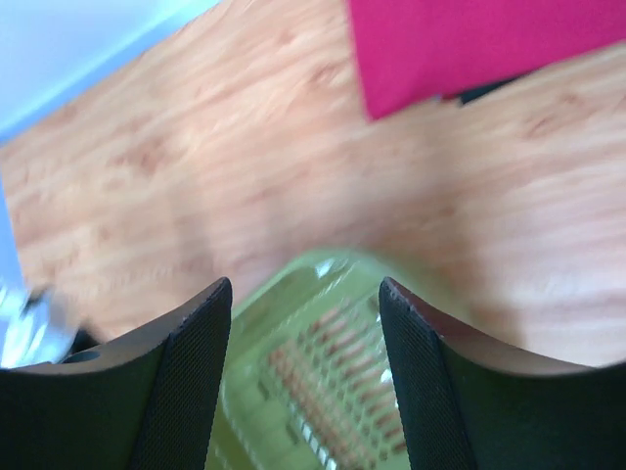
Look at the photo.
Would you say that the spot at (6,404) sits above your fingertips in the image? no
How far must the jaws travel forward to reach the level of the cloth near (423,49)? 9.9 in
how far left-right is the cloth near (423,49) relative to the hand right 3.9 in
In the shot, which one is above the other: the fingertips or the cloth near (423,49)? the cloth near (423,49)
